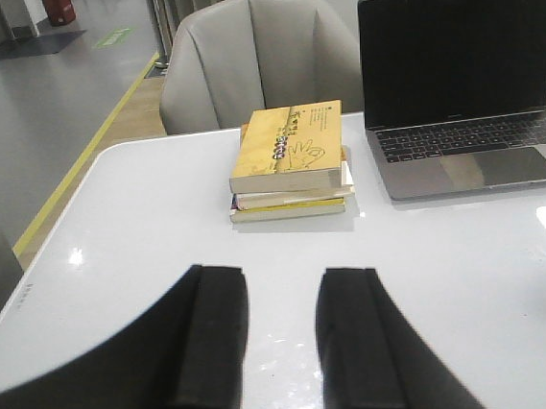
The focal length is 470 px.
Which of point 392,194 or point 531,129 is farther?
point 531,129

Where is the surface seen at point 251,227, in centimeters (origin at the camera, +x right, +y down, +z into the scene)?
(-2.8, 3.0, 61.8)

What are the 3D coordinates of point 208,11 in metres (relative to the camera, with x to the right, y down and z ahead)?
(-0.146, -0.439, 1.067)

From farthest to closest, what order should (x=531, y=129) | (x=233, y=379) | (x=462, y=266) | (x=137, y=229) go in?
1. (x=531, y=129)
2. (x=137, y=229)
3. (x=462, y=266)
4. (x=233, y=379)

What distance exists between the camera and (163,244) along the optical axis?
0.614 m

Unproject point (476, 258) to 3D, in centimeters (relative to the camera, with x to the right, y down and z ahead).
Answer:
(22.2, 5.9, 51.4)

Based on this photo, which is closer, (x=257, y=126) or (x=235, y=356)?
(x=235, y=356)

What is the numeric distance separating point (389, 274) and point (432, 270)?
0.046 m

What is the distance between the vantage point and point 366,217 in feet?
1.973

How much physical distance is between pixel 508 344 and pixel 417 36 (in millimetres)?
480

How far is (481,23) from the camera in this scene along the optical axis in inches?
27.73

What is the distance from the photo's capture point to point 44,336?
1.675ft

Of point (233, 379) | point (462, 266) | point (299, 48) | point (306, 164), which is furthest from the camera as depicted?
point (299, 48)

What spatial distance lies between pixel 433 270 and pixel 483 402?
15.4cm

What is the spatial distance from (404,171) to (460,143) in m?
0.113

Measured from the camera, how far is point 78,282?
575 mm

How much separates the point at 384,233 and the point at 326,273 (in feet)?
1.562

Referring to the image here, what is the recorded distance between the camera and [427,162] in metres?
0.669

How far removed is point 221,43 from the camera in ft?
3.484

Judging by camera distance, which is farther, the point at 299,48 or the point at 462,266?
the point at 299,48

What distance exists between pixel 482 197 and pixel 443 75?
239 mm

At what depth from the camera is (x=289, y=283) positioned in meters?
0.523

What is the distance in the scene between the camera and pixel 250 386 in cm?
42.5
